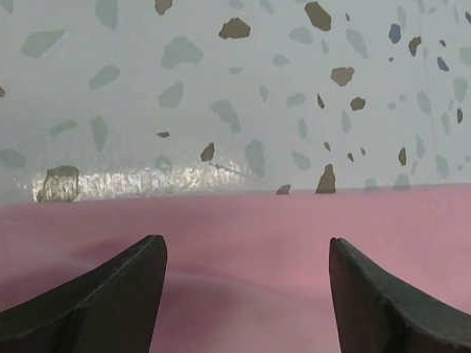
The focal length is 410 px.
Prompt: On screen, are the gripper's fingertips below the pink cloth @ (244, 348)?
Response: No.

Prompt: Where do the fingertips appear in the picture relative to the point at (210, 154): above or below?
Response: In the picture, the fingertips are below the point at (210, 154).

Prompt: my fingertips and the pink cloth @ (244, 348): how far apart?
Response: From the fingertips, the distance to the pink cloth @ (244, 348) comes to 4.9 cm.

